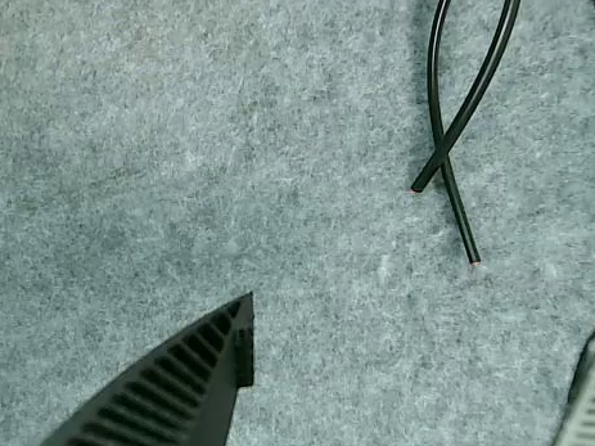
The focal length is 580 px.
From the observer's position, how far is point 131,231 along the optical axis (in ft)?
0.80

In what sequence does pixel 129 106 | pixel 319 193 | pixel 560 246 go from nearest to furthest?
pixel 560 246, pixel 319 193, pixel 129 106

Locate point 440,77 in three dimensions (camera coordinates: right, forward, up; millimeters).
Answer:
(52, 216, 53)

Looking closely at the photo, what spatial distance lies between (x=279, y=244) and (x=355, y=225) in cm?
3.1

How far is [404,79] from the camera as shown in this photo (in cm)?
21.9

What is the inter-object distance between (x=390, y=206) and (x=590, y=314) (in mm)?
77

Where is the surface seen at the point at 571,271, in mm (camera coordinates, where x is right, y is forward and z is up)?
(94, 203, -17)

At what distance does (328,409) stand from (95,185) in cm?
13.4

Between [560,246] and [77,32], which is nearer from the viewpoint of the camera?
[560,246]

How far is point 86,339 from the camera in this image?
0.25m

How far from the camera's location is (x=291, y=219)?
22.7 centimetres

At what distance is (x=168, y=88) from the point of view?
0.794ft

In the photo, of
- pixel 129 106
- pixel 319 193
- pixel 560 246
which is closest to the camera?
pixel 560 246

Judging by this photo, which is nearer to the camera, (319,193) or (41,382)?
(319,193)

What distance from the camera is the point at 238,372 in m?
0.12

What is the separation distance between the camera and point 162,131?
0.793ft

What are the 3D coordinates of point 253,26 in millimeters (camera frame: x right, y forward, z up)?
(-18, 234, 79)

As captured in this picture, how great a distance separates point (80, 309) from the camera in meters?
0.25

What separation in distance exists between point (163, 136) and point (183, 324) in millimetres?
78

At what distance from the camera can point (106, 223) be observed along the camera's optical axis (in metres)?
0.25

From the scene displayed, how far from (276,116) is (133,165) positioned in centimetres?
6.6

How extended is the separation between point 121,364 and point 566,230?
0.590ft

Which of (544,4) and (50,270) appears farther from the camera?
(50,270)
